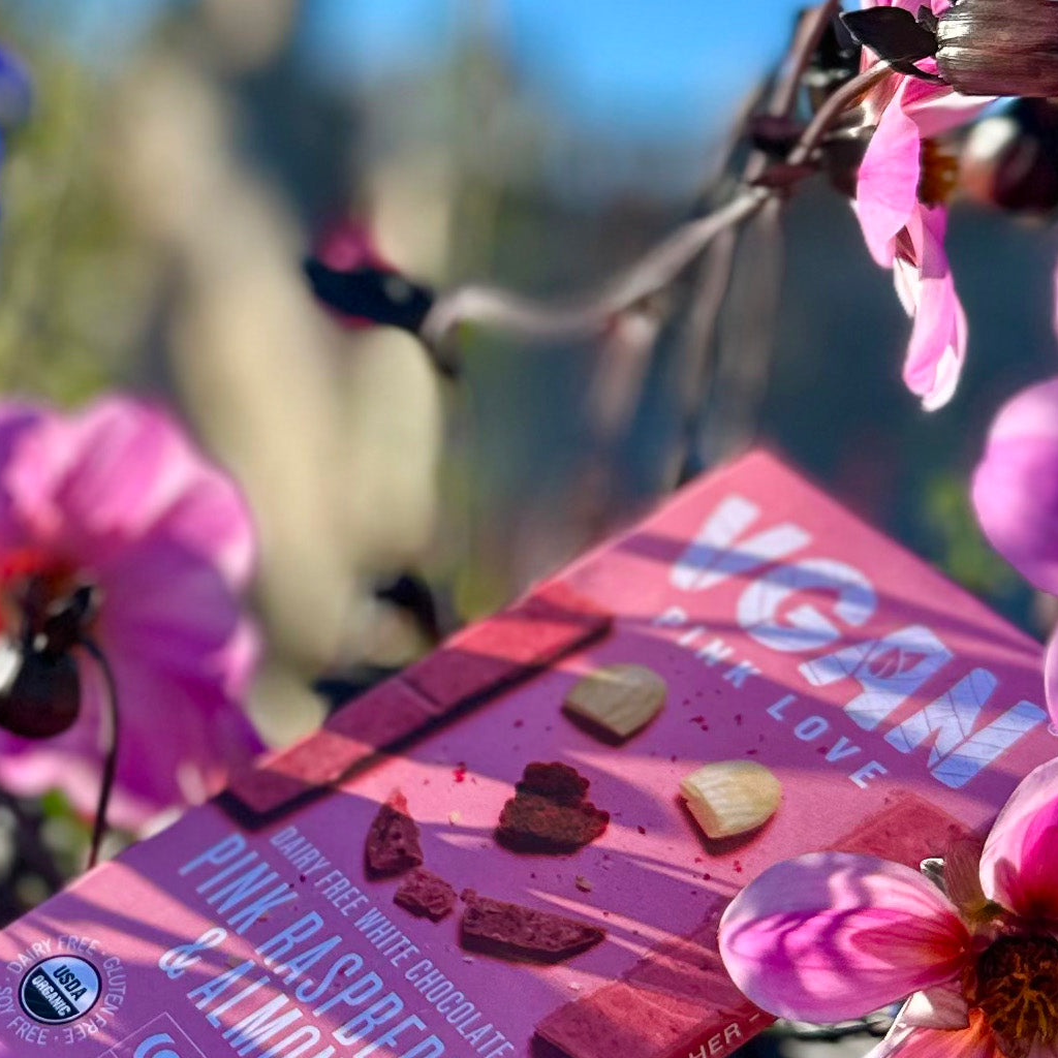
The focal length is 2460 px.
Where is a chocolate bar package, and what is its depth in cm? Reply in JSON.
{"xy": [516, 865], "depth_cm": 34.5}
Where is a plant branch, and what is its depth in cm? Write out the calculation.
Location: (675, 244)
Endpoints: (439, 368), (888, 64)
Apparent size = √((888 − 439)² + (368 − 64)²) = 542 px
True size ≈ 8.9 cm
Depth = focal length × true size ÷ apparent size = 2460 × 8.9 ÷ 542 = 40.4 cm
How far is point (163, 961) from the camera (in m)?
0.34
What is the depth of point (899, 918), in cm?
32.7
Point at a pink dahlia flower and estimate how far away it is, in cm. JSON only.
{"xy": [40, 560], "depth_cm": 43.0}
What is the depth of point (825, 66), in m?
0.38
